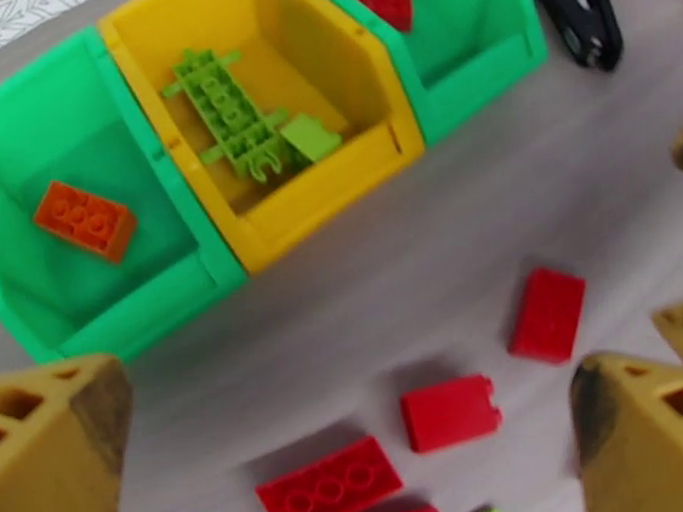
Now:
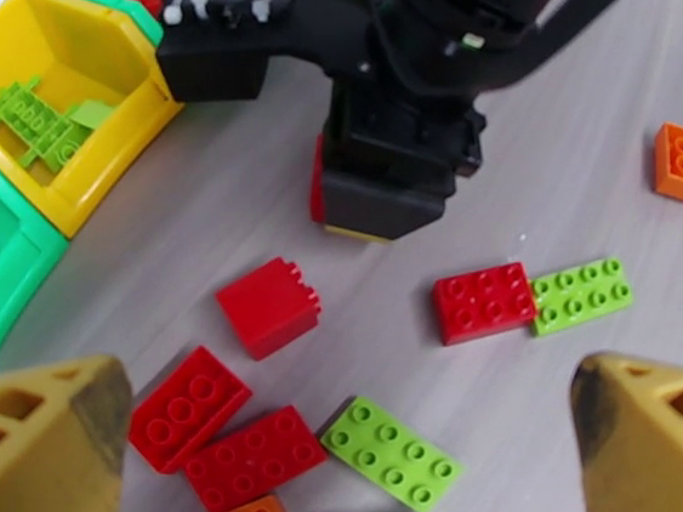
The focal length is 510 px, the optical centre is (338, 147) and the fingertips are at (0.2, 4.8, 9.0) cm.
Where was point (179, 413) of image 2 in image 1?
[325, 492]
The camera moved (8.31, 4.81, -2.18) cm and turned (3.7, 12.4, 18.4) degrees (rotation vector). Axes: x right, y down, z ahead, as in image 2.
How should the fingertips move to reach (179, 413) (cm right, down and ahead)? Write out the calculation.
In image 1: (325, 492)
Lens distortion: too large to triangulate
Depth by eye ~ 20.6 cm
Right of the camera ~ -7.6 cm
Down from the camera ~ 12.7 cm
From the fingertips = (right, down, depth) - fingertips = (-7.6, 12.7, 20.6) - (0.2, 4.8, 9.0) = (-7.8, 7.9, 11.6) cm
Between the fingers? no
